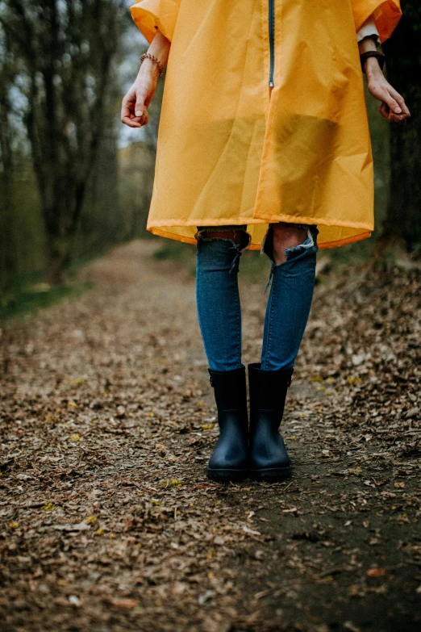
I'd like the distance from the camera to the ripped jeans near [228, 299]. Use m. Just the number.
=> 1.66
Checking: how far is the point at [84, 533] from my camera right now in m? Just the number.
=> 1.45
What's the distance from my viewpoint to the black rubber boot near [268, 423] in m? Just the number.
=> 1.64
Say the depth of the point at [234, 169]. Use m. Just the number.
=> 1.59
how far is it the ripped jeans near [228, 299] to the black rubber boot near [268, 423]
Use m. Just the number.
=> 0.27
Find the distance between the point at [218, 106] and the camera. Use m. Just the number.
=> 1.58
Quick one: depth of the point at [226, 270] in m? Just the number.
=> 1.65
